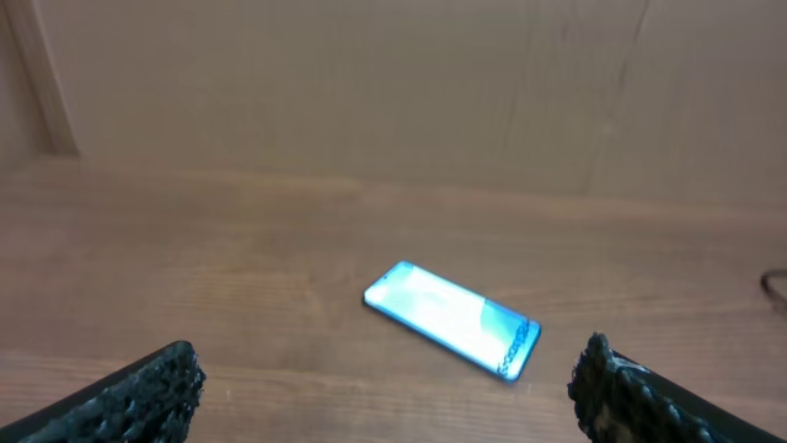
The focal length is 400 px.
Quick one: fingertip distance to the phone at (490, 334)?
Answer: 284 millimetres
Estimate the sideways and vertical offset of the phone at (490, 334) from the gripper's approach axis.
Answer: 86 millimetres to the right, 175 millimetres down
